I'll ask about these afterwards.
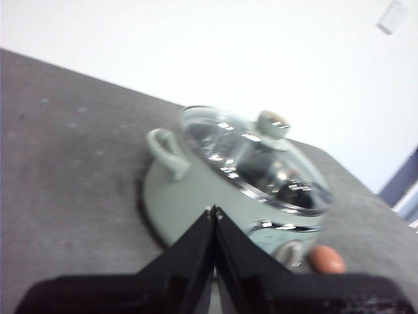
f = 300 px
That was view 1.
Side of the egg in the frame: right.
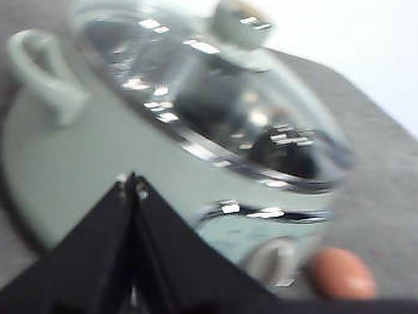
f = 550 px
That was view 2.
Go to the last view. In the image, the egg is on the right.
